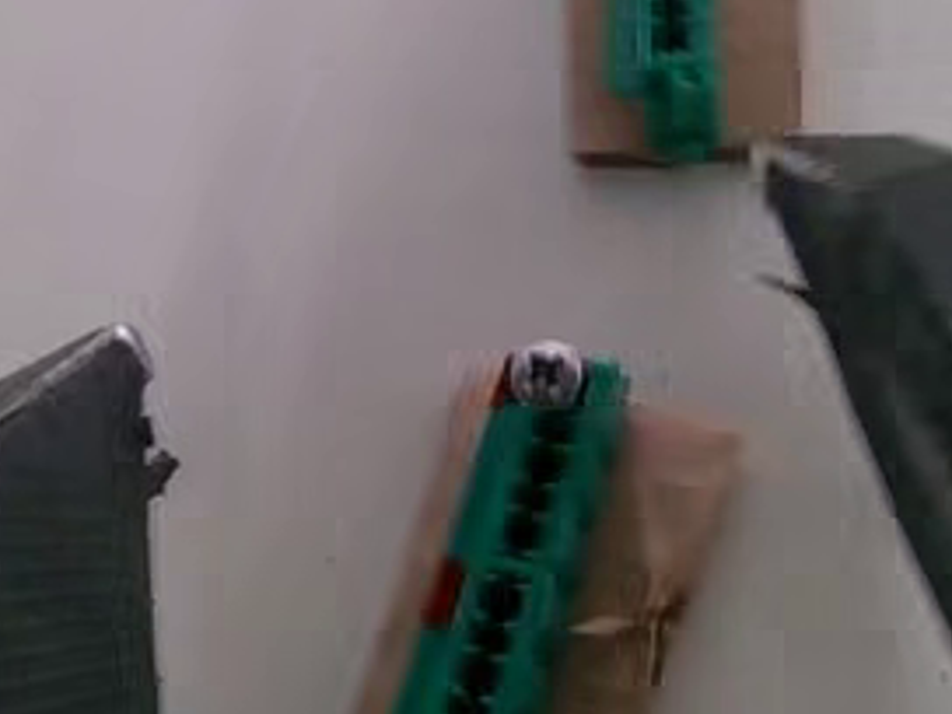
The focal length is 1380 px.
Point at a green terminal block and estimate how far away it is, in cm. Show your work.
Pixel: (495, 614)
Opposite edges: (434, 580), (569, 616)
Size in the image = sqrt((569 - 434)**2 + (616 - 580)**2) = 140 px
Actual size ~ 1.2 cm
Depth = focal length * actual size / size in the image = 1380 * 1.2 / 140 = 11.8 cm
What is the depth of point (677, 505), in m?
0.126
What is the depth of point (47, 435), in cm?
9.4
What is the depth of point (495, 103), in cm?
15.8
